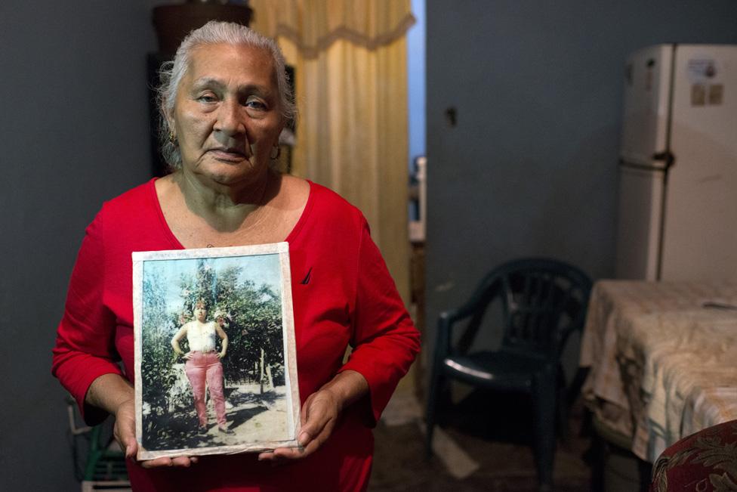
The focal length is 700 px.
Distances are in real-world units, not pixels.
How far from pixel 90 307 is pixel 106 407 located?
6.8 inches

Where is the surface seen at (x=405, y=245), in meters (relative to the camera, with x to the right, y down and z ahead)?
(0.19, 0.00, 3.63)

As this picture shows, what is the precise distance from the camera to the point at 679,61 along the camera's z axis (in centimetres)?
277

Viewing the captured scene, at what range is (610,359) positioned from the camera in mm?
2395

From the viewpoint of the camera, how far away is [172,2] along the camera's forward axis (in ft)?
10.4

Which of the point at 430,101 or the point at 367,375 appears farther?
the point at 430,101

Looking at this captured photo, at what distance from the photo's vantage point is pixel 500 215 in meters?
3.39

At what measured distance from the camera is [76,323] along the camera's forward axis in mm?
1214

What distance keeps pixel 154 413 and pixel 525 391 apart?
6.91 feet

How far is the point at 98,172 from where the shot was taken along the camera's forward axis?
2434 millimetres

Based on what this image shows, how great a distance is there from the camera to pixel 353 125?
11.4ft

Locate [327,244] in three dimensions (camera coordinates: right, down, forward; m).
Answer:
(-0.07, 0.00, 1.19)

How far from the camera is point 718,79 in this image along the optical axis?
9.14 ft

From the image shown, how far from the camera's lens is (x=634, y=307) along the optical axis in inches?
93.7

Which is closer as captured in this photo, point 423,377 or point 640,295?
point 640,295

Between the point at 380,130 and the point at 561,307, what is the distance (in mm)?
1223

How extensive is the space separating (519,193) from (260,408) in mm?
2561

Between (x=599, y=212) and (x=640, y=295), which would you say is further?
(x=599, y=212)

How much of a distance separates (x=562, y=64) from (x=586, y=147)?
0.41 m

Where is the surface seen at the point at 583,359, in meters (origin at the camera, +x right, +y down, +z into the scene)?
(0.86, 0.45, 2.81)

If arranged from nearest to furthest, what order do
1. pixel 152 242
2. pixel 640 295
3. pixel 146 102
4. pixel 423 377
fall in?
pixel 152 242 → pixel 640 295 → pixel 146 102 → pixel 423 377

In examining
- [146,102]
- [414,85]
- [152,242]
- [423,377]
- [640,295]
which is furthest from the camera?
[414,85]

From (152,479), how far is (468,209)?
2.44m
